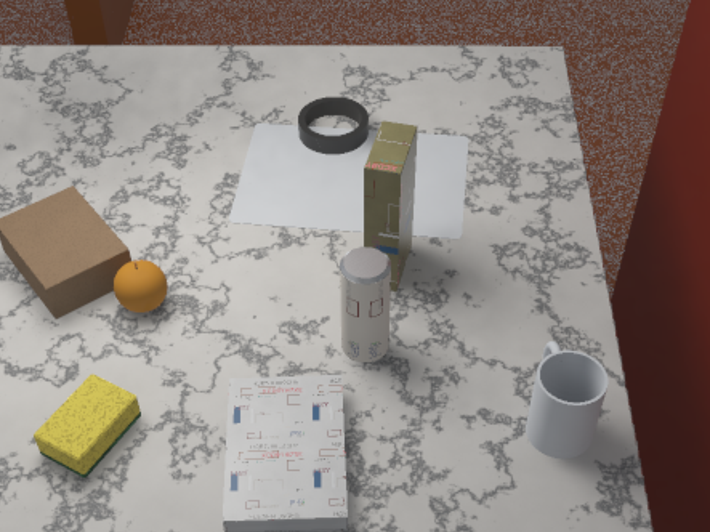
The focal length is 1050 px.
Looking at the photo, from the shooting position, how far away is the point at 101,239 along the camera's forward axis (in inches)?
48.36

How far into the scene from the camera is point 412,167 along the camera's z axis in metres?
1.18

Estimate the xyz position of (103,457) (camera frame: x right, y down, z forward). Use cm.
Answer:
(-26.1, 19.8, 107.0)

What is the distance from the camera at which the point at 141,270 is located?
3.892ft

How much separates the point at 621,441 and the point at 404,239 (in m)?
0.34

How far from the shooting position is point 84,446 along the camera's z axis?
104.1cm

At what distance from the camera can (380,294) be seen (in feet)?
3.56

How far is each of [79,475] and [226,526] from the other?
0.17 meters

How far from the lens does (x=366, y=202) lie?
3.774 ft

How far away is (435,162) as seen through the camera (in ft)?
4.60

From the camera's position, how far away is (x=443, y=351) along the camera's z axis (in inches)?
46.15

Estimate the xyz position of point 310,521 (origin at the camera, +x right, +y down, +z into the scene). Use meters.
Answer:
(-0.043, 0.247, 0.999)

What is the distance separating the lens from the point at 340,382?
1.11 metres

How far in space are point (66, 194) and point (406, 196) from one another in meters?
0.42

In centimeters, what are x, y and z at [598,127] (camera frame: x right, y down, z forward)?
(57.6, -32.6, 252.8)
